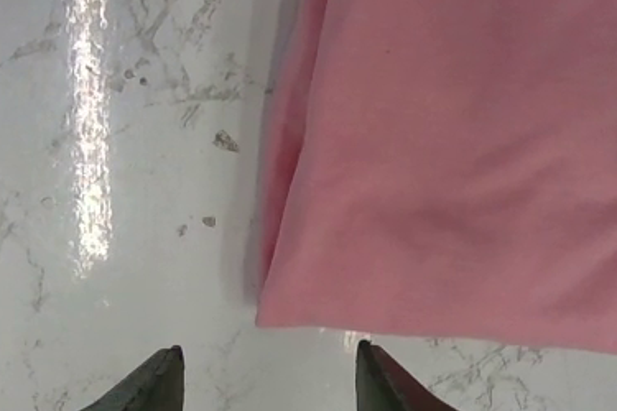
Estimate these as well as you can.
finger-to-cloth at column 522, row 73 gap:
0.16m.
